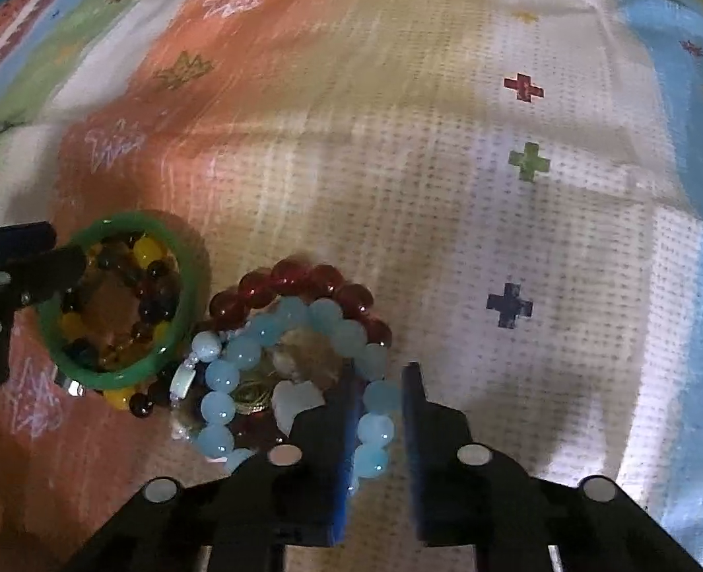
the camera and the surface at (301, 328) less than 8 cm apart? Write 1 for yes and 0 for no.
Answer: 0
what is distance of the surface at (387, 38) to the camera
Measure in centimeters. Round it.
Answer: I'd estimate 18 cm.
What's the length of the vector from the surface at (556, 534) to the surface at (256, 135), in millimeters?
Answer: I get 170 mm.
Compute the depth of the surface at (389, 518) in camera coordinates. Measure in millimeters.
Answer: Estimated at 116 mm.
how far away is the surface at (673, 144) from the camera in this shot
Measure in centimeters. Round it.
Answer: Maybe 15 cm.
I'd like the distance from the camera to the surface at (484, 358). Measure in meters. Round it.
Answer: Maybe 0.13 m.
